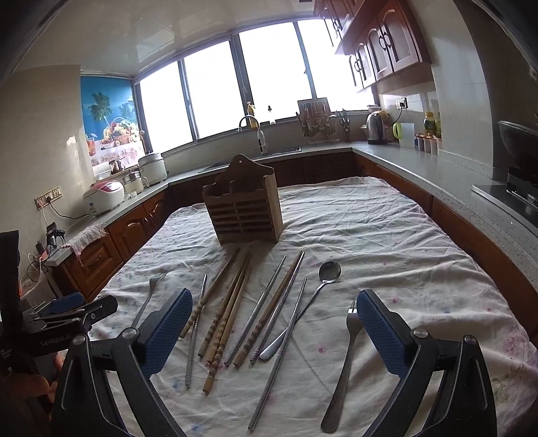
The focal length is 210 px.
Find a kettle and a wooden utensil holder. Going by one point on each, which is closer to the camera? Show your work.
Kettle: pixel (375, 128), depth ≈ 119.3 cm
Wooden utensil holder: pixel (245, 210), depth ≈ 41.7 cm
Depths: 41.7 < 119.3
Closer: wooden utensil holder
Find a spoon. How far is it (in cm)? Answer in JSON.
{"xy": [302, 309], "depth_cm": 25.8}
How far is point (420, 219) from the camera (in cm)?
37.7
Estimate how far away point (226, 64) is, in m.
1.63
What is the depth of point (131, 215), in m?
1.11
